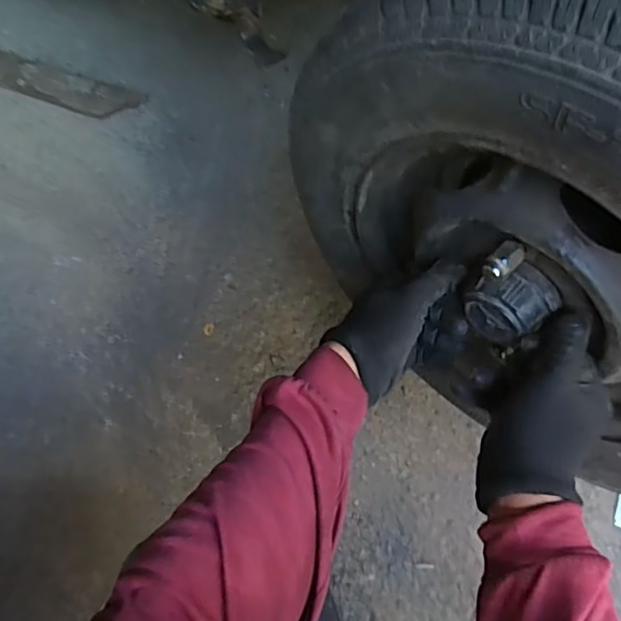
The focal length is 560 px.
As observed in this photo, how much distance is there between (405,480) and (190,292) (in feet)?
1.518

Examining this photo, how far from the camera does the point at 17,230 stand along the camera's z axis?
98.2 cm

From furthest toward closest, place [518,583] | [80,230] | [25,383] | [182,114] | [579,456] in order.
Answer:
1. [182,114]
2. [80,230]
3. [25,383]
4. [579,456]
5. [518,583]

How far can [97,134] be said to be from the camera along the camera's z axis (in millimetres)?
1090

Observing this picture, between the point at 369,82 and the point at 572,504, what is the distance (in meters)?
0.320

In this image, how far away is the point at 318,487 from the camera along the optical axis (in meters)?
0.395

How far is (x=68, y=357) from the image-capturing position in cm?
88.9

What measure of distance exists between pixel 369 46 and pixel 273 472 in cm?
29.6

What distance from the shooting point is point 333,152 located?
0.492 m

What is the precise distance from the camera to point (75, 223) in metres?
0.999

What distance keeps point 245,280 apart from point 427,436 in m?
0.397

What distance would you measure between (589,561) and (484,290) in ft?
0.702

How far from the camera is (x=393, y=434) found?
2.800 ft

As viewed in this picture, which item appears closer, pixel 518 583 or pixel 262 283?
pixel 518 583

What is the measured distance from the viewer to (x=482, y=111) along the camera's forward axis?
0.347m

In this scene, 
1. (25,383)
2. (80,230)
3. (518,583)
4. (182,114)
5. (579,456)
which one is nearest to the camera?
(518,583)

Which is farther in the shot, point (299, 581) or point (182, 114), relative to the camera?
point (182, 114)

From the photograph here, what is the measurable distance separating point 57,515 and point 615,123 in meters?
0.807

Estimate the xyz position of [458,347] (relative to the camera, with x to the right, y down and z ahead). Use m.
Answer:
(0.140, 0.037, 0.532)

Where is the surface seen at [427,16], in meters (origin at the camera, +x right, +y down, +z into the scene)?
(0.068, -0.172, 0.335)

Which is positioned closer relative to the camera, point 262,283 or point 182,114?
point 262,283

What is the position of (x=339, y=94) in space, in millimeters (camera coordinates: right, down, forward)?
(22, -164, 432)

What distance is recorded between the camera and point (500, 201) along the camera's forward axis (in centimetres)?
42.2
